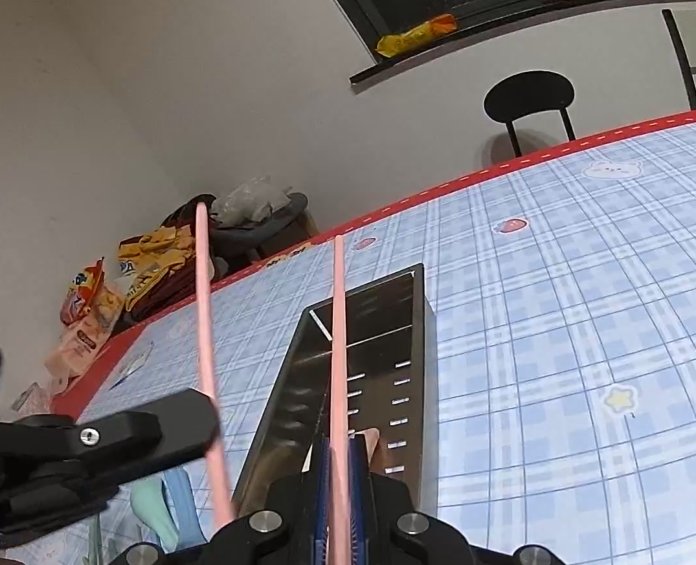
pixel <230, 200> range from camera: 1.144m
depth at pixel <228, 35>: 1.074m
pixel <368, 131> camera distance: 1.178m
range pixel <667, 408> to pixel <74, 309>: 1.033m
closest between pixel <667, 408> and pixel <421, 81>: pixel <667, 408>
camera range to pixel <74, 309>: 0.789m
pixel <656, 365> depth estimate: 0.150m
